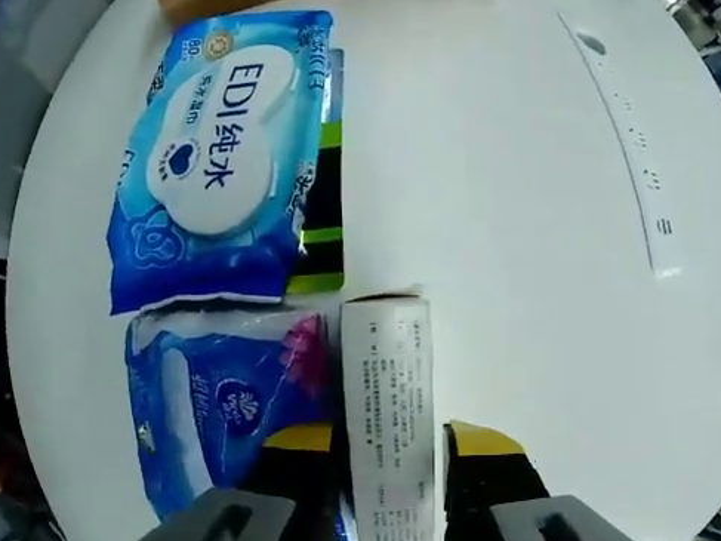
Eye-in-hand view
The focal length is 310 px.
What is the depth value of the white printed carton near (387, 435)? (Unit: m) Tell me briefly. 0.085 metres from the camera.
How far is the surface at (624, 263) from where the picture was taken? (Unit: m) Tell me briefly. Maybe 0.161 metres.
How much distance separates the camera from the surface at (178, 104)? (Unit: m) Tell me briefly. 0.132 metres.
